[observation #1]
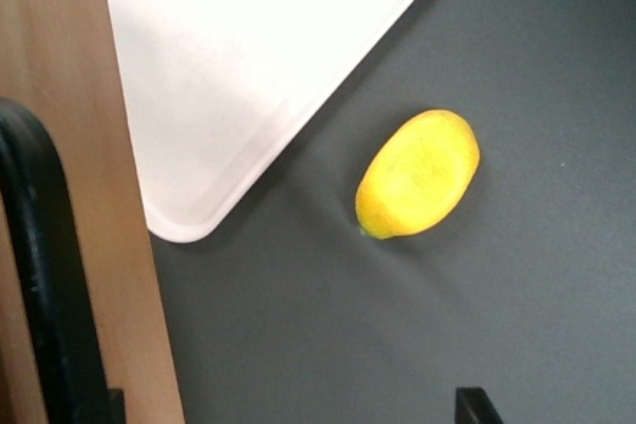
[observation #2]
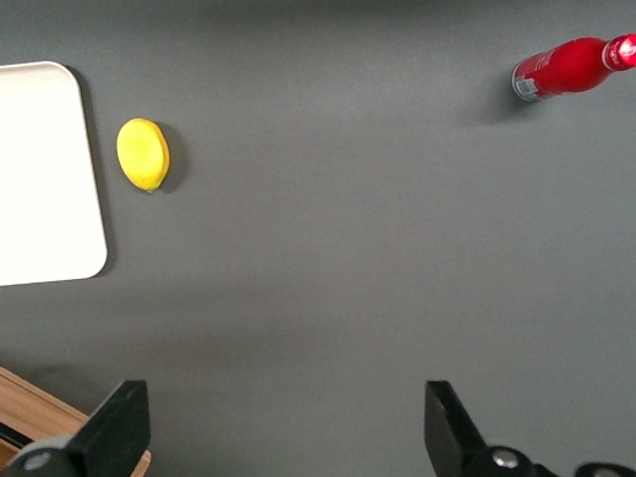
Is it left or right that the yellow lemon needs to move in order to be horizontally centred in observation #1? left
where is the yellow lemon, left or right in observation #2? left
